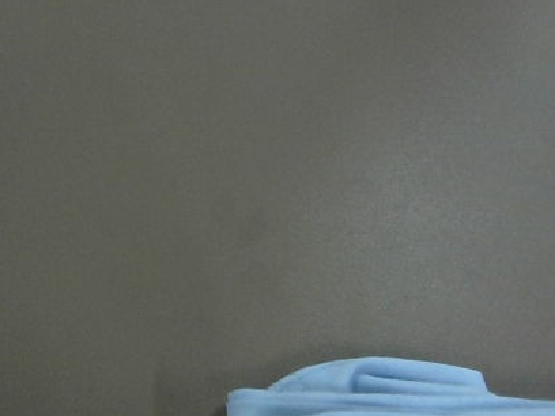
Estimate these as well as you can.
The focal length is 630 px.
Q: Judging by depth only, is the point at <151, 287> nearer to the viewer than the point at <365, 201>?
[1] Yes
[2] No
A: [1]
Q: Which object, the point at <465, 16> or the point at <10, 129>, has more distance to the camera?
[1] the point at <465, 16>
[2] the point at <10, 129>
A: [1]
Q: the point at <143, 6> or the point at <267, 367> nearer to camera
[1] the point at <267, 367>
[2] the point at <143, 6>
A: [1]
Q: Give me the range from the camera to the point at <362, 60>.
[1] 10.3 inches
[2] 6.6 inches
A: [1]
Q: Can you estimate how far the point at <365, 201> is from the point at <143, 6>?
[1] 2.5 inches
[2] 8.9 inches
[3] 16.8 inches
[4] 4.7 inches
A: [4]
